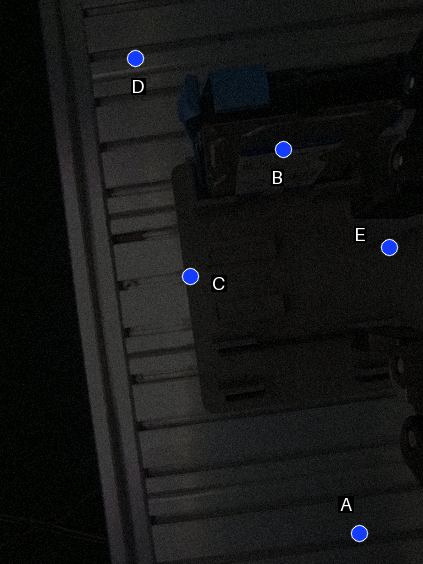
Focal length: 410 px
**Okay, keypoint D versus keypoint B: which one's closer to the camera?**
Keypoint B

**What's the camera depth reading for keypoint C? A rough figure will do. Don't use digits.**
Thirty-four centimetres

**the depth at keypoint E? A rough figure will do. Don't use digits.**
Thirty-four centimetres

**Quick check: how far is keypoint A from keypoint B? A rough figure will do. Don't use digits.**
Thirty-one centimetres

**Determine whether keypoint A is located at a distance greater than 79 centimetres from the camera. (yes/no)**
No

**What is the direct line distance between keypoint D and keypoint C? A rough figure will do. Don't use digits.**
Twenty centimetres

